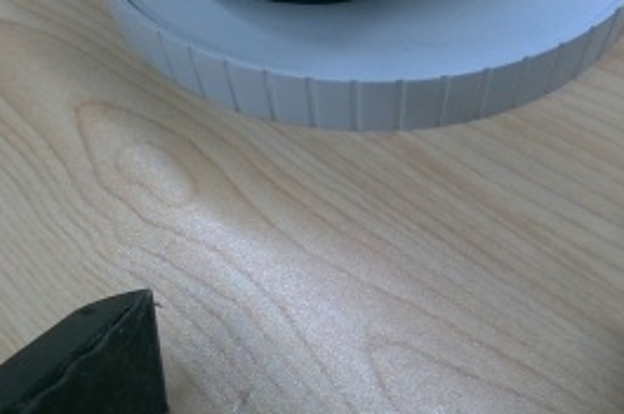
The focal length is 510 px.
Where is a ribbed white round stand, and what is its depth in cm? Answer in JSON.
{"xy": [392, 59], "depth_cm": 11.8}
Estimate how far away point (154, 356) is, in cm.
8.0
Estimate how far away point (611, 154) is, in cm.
12.2
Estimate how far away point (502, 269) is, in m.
0.11
